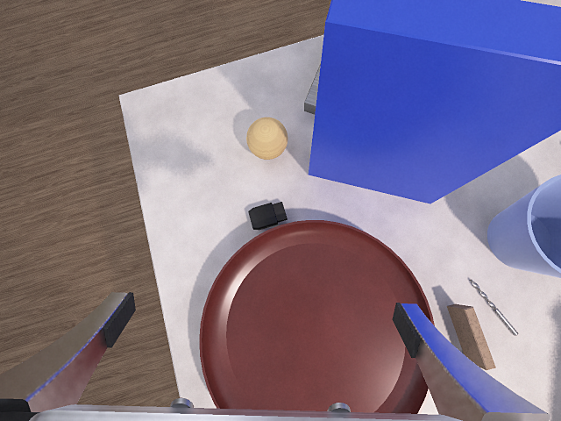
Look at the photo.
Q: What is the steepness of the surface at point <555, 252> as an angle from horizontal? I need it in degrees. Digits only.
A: 79
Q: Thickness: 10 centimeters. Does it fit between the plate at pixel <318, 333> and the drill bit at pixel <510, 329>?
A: no
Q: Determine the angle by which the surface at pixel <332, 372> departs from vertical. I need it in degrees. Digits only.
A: 90
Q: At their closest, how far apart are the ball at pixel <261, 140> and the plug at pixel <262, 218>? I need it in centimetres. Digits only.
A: 5
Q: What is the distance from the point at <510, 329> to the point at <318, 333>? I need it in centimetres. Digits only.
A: 18
